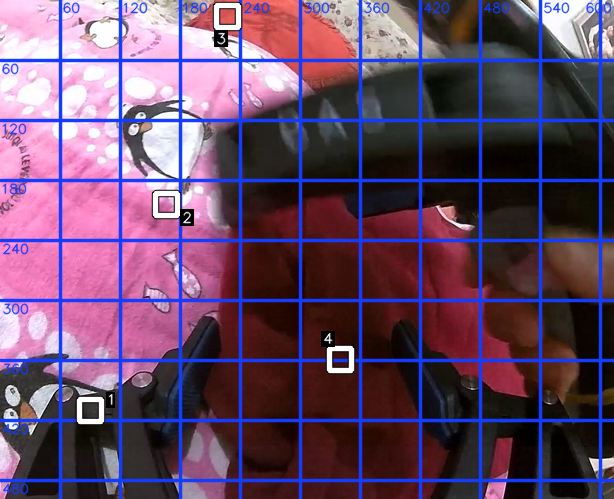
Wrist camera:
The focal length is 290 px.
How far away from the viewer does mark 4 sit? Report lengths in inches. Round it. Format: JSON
{"value_in": 4}
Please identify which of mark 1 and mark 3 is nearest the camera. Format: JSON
{"value": "mark 1"}
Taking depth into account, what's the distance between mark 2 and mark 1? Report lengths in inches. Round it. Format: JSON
{"value_in": 4}
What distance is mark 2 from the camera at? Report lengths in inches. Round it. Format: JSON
{"value_in": 5}
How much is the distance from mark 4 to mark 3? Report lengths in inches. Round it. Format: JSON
{"value_in": 26}
